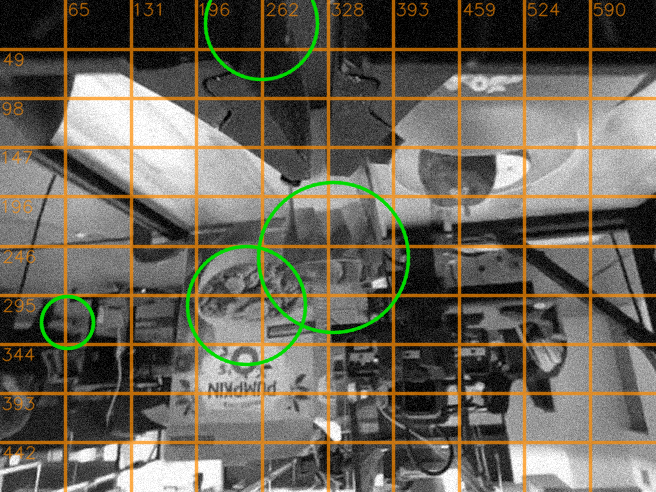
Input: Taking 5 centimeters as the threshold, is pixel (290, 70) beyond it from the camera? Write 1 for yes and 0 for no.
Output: 1
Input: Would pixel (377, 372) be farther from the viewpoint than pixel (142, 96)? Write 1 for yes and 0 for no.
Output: 1
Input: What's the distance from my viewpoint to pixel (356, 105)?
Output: ~6.6 centimeters
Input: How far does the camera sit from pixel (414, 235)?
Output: ~72.2 centimeters
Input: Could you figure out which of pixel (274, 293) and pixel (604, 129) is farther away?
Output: pixel (274, 293)
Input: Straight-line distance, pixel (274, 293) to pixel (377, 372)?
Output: ~18.5 centimeters
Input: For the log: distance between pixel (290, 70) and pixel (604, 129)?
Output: ~48.6 centimeters
